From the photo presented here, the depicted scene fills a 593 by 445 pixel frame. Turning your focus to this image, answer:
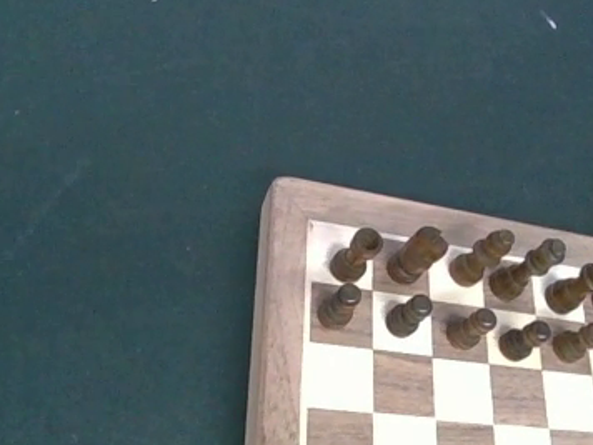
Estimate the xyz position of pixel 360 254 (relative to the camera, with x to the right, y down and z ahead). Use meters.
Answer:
(0.029, 0.014, 0.291)

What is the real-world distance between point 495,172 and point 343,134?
0.324 ft

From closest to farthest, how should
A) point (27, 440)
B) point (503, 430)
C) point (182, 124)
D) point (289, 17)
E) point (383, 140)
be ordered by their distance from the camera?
point (27, 440), point (503, 430), point (182, 124), point (383, 140), point (289, 17)

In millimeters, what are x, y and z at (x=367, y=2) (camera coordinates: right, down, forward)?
(47, -142, 441)

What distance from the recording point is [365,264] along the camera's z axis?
31.0 cm

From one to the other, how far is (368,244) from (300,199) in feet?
0.169

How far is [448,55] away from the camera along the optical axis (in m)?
0.438

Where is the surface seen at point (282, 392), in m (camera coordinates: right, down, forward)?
(-0.006, 0.074, 0.279)

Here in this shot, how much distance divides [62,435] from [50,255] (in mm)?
83

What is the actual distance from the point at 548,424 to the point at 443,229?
0.112 metres

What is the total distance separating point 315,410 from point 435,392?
2.36 inches

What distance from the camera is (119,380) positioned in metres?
0.289

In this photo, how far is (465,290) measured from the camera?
0.328 m

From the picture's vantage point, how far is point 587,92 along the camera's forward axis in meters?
0.460

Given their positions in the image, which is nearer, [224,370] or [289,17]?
[224,370]

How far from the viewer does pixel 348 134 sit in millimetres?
386

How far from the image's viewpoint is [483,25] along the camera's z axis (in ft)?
1.515

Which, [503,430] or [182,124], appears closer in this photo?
[503,430]

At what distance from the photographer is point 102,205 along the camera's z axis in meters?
0.325

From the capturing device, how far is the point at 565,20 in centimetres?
49.1

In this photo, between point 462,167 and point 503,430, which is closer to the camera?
point 503,430

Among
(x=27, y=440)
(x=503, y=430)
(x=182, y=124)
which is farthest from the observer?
(x=182, y=124)

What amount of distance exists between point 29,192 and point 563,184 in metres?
0.312
